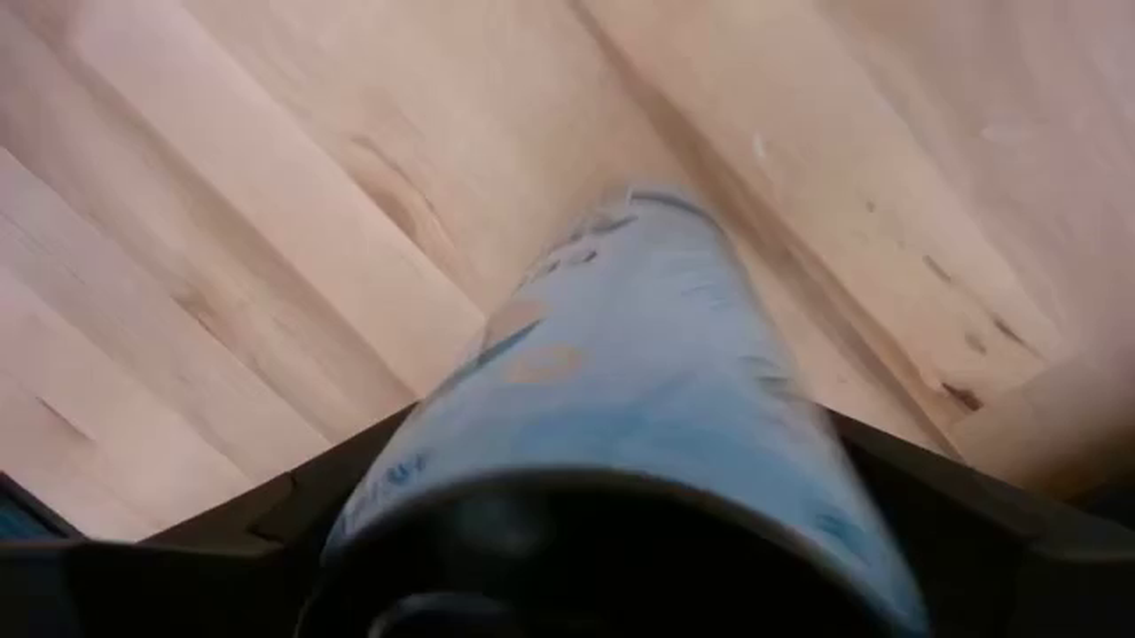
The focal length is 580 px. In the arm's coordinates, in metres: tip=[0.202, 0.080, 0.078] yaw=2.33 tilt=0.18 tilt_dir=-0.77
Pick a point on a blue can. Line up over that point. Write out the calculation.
Blue can: at (550, 401)
Where the gripper would land: (642, 285)
Error right in the picture ≈ -0.004 m
Error up in the picture ≈ 0.026 m (measured in the arm's xy plane; from this camera angle, the point appears below the landing spot)
Picture right, in the arm's axes = (cos(yaw), sin(yaw)) = (cos(2.33), sin(2.33)) = (-0.688, 0.725)
Picture up, in the arm's axes = (-sin(yaw), cos(yaw)) = (-0.725, -0.688)
Move = error right × picture right + error up × picture up = -0.004 × (-0.688, 0.725) + 0.026 × (-0.725, -0.688) = (-0.016, -0.021) m
New position = tip + move = (0.202, 0.080) + (-0.016, -0.021) = (0.186, 0.059) m
Length of the move = √((-0.016)² + (-0.021)²) = 0.026 m
Already lined up (within 0.02 m)? 0.026 ≥ 0.02, so no
